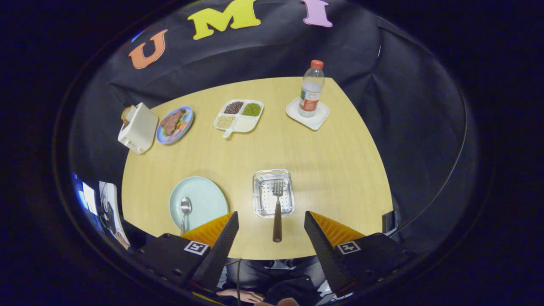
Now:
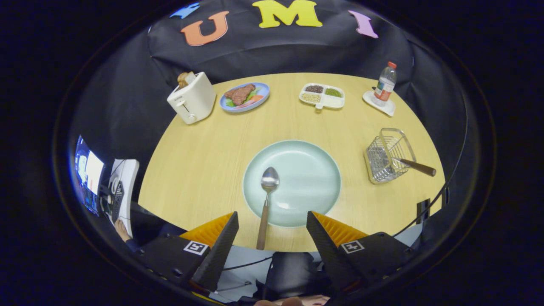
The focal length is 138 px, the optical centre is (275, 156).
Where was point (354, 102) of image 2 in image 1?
[275, 117]
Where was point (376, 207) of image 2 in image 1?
[269, 234]
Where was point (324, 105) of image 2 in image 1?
[233, 131]
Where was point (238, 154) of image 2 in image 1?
[168, 184]
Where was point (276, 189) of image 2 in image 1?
[190, 212]
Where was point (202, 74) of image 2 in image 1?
[140, 105]
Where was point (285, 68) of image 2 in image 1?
[222, 78]
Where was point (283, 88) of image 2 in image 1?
[208, 108]
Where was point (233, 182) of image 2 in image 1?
[168, 206]
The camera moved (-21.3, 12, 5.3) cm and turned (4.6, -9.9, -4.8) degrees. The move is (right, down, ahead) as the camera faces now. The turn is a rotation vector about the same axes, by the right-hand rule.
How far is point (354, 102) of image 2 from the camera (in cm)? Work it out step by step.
In image 1: (275, 117)
Lens distortion: too large to triangulate
Depth by eye ≈ 42.2 cm
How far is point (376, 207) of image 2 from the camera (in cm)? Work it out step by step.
In image 1: (269, 234)
Lens distortion: too large to triangulate
Depth by eye ≈ 22.4 cm
